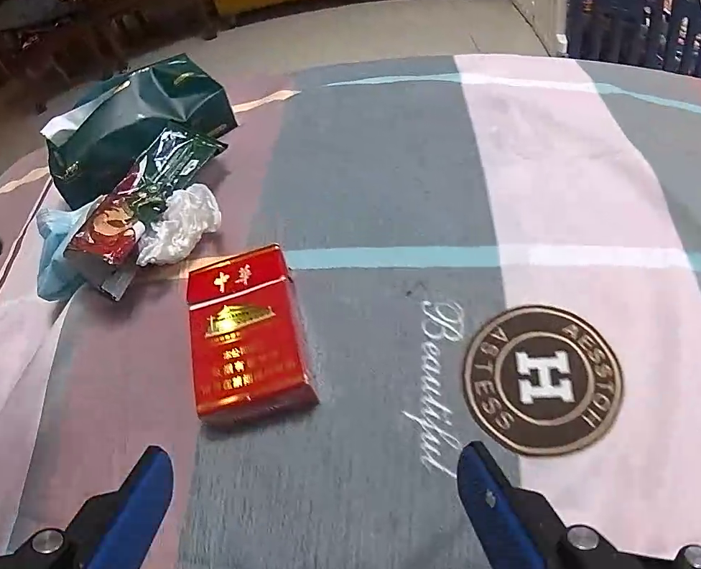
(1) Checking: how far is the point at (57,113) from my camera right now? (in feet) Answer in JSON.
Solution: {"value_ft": 6.3}
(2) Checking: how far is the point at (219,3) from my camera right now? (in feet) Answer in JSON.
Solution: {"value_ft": 5.9}
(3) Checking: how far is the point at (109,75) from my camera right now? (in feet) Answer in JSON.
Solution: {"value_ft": 6.4}
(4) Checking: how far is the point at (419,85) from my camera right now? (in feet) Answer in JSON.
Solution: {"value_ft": 1.2}
